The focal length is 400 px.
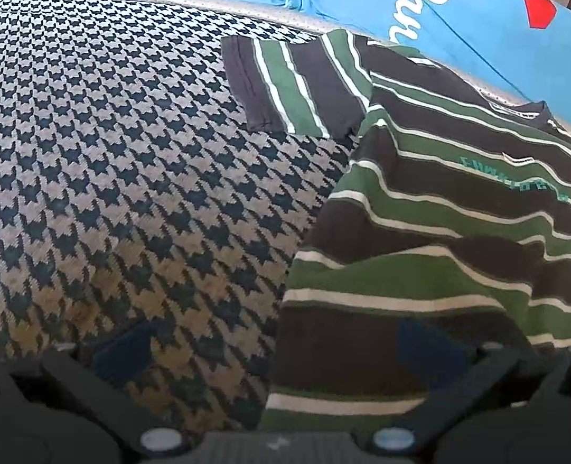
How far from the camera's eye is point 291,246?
0.732ft

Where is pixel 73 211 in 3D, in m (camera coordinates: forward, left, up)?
(0.206, 0.123, 0.012)

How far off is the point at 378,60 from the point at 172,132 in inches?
9.41

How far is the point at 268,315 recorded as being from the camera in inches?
7.44

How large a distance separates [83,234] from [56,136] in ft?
0.34

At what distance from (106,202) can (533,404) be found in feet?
0.74

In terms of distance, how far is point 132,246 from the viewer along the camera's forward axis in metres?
0.20

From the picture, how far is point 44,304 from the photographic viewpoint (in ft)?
0.53

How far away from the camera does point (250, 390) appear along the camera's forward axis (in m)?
0.16

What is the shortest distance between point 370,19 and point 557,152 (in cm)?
28.5

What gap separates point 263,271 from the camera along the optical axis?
20.6 cm

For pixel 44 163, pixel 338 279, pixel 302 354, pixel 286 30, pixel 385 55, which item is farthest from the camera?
pixel 286 30

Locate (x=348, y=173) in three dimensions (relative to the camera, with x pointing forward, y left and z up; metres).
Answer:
(0.253, -0.041, 0.038)

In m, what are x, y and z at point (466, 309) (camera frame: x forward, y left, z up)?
(0.191, -0.096, -0.041)

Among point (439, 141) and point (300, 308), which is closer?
point (300, 308)

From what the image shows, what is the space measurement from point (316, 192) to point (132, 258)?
0.12 m

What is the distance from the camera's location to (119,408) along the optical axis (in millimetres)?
66

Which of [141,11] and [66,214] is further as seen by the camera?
[141,11]

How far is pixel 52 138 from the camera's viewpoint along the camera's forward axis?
245mm

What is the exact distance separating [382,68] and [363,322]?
29.9 cm

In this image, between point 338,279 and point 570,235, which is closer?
point 338,279

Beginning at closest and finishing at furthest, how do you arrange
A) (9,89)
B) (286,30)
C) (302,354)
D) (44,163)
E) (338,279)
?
(302,354)
(338,279)
(44,163)
(9,89)
(286,30)

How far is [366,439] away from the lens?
0.202 ft
